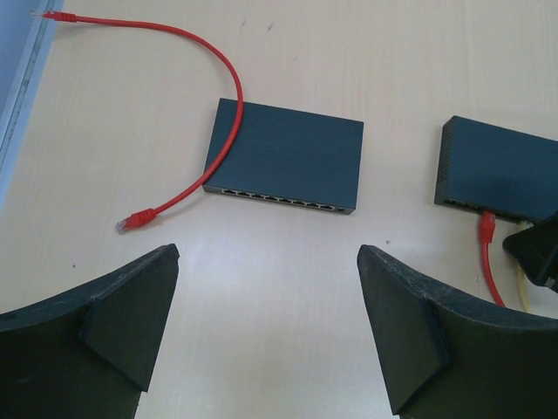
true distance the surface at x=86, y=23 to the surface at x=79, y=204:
22.2 centimeters
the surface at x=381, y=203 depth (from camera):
37.2 centimeters
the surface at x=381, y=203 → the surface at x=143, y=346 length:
30.6 centimeters
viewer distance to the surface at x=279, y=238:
35.5 centimeters
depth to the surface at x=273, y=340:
33.1 centimeters
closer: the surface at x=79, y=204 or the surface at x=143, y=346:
The surface at x=143, y=346
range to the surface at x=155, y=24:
40.1 centimeters
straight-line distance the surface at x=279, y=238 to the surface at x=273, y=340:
10.1 centimeters
